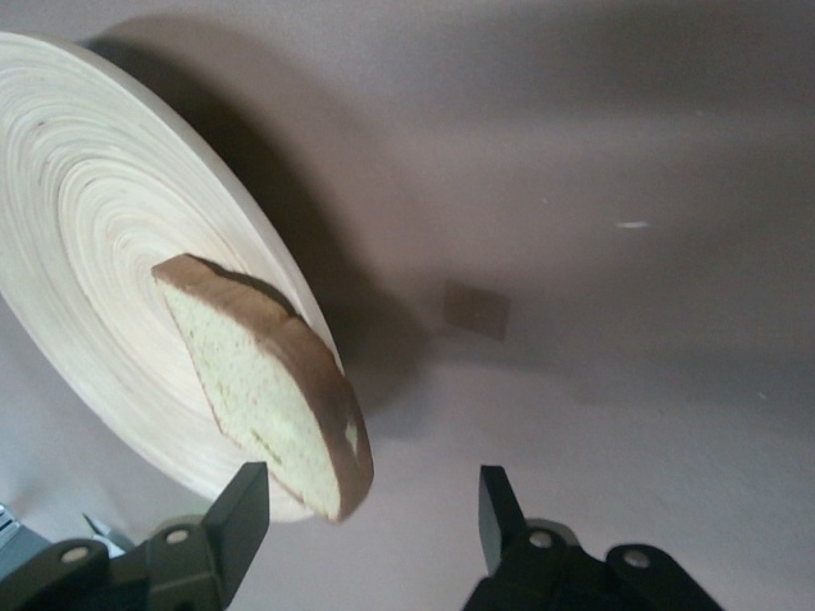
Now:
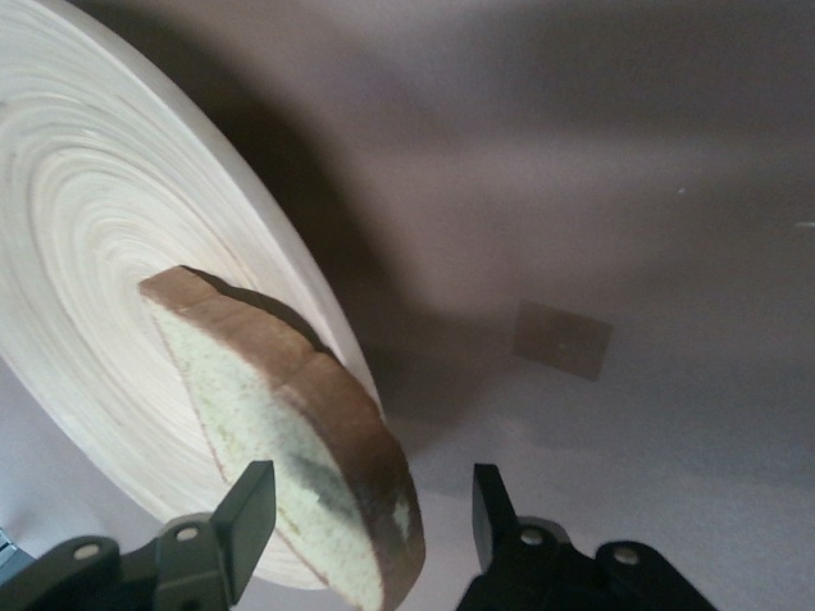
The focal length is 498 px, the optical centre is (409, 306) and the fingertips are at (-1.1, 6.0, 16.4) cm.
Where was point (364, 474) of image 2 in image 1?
[323, 403]
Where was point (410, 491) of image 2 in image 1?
[358, 415]
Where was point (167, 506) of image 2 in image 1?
[171, 461]
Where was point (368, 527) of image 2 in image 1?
[326, 441]
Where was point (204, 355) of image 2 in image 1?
[205, 323]
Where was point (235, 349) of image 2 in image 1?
[230, 315]
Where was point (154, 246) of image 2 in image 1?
[163, 238]
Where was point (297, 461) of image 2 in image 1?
[277, 400]
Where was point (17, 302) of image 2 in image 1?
[41, 285]
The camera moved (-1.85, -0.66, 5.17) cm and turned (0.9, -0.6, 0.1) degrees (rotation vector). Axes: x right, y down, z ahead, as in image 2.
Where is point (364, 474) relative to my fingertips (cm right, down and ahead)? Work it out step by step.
Match in image 1: (323, 403)
Lens distortion: small
Without the rotation = (323, 403) rotated by (-0.9, 0.6, -0.1) degrees = (328, 411)
Disparity in y = 411 − 474 = -63 px
Pixels from centre = 411 − 306 = 105 px
Depth = (focal length × move down − pixels from centre × move ahead) ÷ disparity = (498 × (-0.66) − 105 × 5.17) ÷ (-63) = (-328.68 − 542.85) ÷ (-63) = -871.53 ÷ (-63) = 13.8 cm
Right of the camera = (x − centre x) × depth ÷ focal length = (364 − 409) × 13.8 ÷ 498 = -1.2 cm
Down from the camera = (y − centre y) × depth ÷ focal length = (474 − 306) × 13.8 ÷ 498 = 4.7 cm
From the fingertips = (right, down, depth) − fingertips = (-1.2, 4.7, 13.8) − (-1.1, 6.0, 16.4) = (-0.1, -1.3, -2.6) cm
Between the fingers? maybe
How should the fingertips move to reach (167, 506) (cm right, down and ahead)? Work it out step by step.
Match in image 1: (171, 461)
Lens distortion: small
Without the rotation = (171, 461) rotated by (-0.9, 0.6, -0.1) degrees = (176, 469)
Disparity in y = 469 − 506 = -37 px
Pixels from centre = 469 − 306 = 163 px
Depth = (focal length × move down − pixels from centre × move ahead) ÷ disparity = (498 × (-0.66) − 163 × 5.17) ÷ (-37) = (-328.68 − 842.71) ÷ (-37) = -1171.39 ÷ (-37) = 31.7 cm
Right of the camera ≈ -15.6 cm
Down from the camera ≈ 12.8 cm
From the fingertips = (right, down, depth) − fingertips = (-15.6, 12.8, 31.7) − (-1.1, 6.0, 16.4) = (-14.5, 6.8, 15.3) cm
Between the fingers? no
